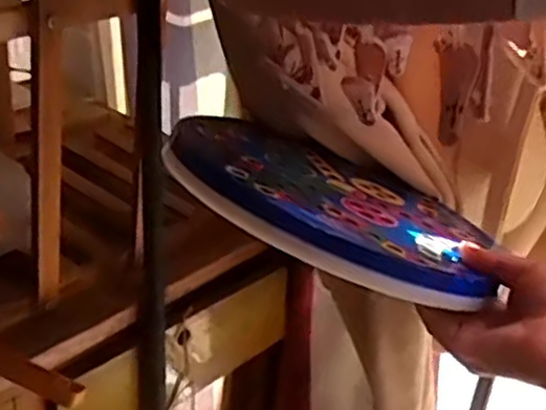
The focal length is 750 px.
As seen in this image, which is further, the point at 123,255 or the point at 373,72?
the point at 123,255

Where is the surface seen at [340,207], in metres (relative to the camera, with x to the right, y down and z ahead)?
(0.046, 0.001, 0.509)

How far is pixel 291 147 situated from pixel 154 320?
0.846 ft

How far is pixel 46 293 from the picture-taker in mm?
712

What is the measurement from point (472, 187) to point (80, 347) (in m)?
0.408

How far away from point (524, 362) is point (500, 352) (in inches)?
0.58

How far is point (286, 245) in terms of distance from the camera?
445mm

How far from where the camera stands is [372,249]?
0.448 meters

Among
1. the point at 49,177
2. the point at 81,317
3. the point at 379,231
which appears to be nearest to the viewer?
the point at 379,231

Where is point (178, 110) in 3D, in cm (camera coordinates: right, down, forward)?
(-13.8, -13.8, 109.7)

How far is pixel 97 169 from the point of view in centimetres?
94.9

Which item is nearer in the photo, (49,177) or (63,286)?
(49,177)

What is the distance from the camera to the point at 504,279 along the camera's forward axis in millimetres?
488

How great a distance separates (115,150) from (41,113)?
1.107ft

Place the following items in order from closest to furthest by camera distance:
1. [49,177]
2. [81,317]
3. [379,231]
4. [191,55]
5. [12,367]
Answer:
[379,231]
[12,367]
[49,177]
[81,317]
[191,55]

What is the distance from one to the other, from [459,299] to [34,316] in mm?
430

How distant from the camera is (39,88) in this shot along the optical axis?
2.072ft

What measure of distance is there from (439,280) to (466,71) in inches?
5.42

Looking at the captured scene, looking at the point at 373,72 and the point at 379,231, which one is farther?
the point at 379,231

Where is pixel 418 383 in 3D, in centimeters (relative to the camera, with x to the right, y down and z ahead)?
(14.4, 17.6, 73.9)

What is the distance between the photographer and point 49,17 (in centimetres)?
60.9

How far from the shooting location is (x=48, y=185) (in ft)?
2.215

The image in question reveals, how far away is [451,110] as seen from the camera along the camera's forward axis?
0.384m
